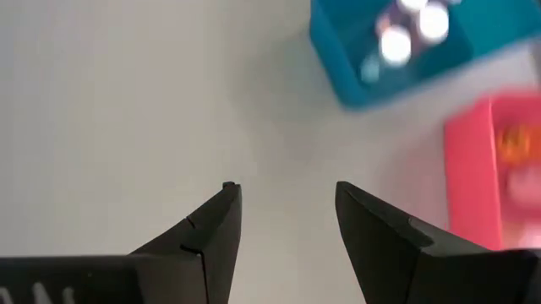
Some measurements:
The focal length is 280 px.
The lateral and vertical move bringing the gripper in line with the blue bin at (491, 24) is 8.7 inches to the right and 3.1 inches up.
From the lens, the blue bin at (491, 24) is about 11.1 inches away.
